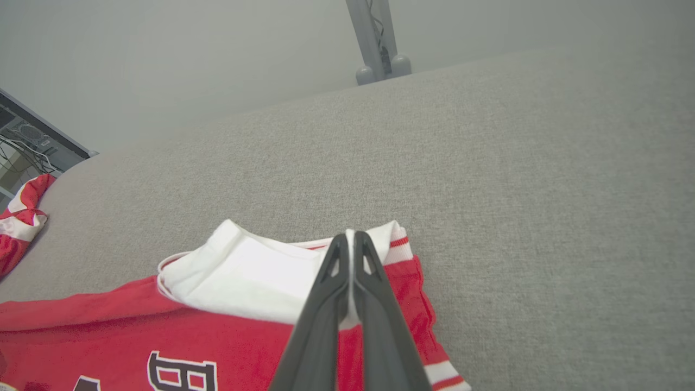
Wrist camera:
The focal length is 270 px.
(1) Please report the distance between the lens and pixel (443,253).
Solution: ~16.2 cm
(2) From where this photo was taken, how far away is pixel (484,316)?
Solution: ~13.8 cm
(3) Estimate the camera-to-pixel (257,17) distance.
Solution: ~52.0 cm
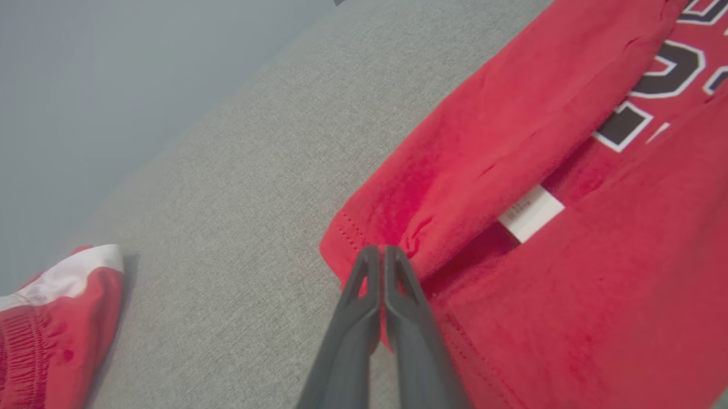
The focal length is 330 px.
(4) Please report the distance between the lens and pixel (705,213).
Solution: ~11.6 cm
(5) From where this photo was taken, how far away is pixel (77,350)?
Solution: ~20.0 cm
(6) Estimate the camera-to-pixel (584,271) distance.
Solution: ~12.2 cm
